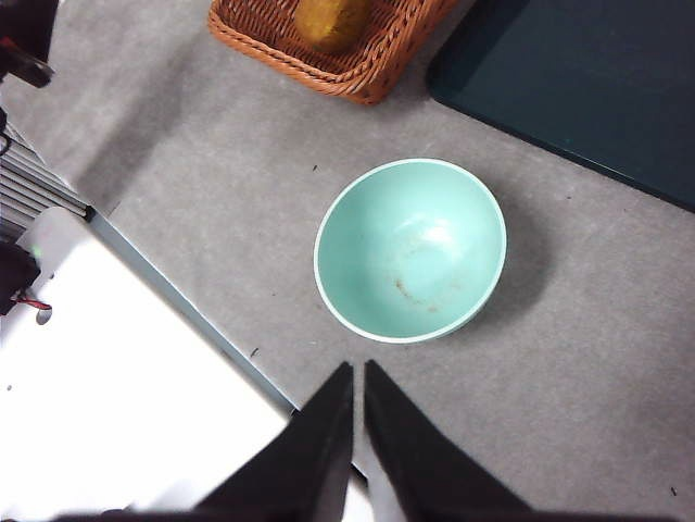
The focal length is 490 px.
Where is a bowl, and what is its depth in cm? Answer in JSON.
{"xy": [411, 251], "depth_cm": 35.3}
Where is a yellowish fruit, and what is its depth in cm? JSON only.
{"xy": [332, 22], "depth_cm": 40.1}
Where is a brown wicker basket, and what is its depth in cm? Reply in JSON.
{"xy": [369, 61], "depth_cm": 34.7}
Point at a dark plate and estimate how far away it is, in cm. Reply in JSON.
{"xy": [586, 87], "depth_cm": 34.8}
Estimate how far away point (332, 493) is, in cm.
8.7
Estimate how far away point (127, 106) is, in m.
0.525
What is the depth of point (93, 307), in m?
0.439
